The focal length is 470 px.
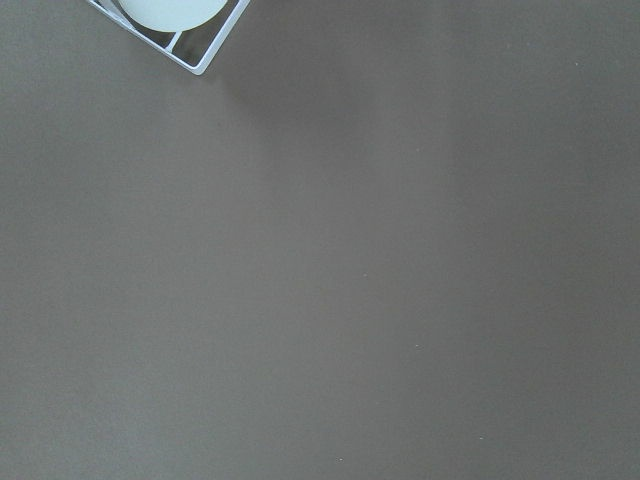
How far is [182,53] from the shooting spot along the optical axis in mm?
359

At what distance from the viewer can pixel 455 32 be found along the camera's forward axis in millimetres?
363

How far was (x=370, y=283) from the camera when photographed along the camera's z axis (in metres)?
0.37

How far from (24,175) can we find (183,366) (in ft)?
0.64

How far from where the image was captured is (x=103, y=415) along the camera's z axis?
36.6cm

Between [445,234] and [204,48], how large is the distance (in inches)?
9.31

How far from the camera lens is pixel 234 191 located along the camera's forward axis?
364 mm

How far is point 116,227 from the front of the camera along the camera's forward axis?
36.4 cm

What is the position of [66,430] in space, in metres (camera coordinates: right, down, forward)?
(-0.201, 0.148, 0.366)

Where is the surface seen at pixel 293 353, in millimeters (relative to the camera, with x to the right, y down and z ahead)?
(-21, 87, 367)

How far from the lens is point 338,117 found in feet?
1.19

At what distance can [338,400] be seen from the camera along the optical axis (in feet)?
1.21

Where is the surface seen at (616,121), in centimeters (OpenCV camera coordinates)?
(23.3, -9.6, 36.5)

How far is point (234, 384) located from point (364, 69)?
267 mm

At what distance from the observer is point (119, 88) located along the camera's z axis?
0.36 m

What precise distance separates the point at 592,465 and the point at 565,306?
0.13 m

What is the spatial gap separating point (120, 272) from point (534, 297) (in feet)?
1.07

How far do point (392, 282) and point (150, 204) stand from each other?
0.653ft
